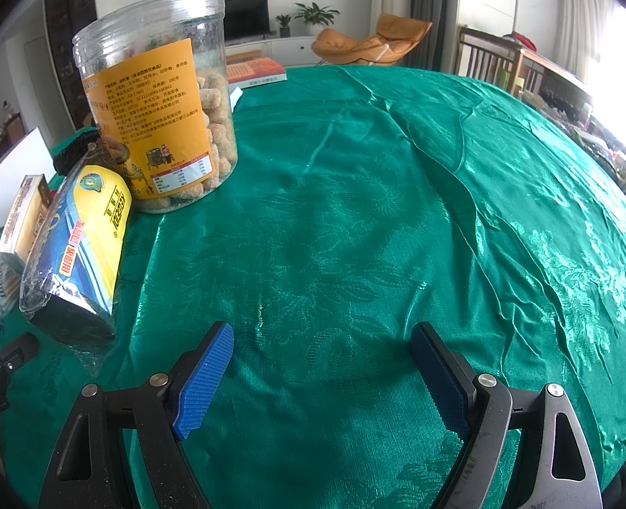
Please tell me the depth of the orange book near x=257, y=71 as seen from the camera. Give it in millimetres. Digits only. 376
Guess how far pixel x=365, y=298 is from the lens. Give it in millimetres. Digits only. 130
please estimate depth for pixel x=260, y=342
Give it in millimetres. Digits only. 119
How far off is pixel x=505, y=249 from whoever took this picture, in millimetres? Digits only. 144
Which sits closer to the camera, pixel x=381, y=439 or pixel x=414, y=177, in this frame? pixel x=381, y=439
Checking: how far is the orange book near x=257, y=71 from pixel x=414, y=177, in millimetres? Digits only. 363
